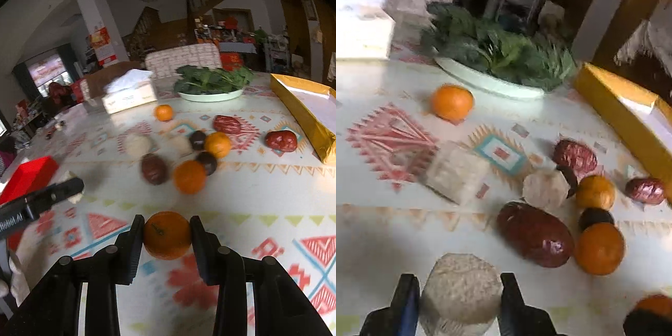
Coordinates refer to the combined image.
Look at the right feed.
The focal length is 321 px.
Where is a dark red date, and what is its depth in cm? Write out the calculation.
Position in the image: (535, 234)
Edge pixels: (497, 216), (572, 254)
Size in pixels = sqrt((572 - 497)^2 + (254 - 216)^2) = 84 px
Physical size: about 5.1 cm
Depth = focal length * physical size / size in pixels = 321 * 5.1 / 84 = 19.5 cm
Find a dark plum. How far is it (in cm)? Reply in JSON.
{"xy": [596, 217], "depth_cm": 21.3}
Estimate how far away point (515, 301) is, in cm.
9.5
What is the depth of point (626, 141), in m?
0.38
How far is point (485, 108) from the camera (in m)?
0.32
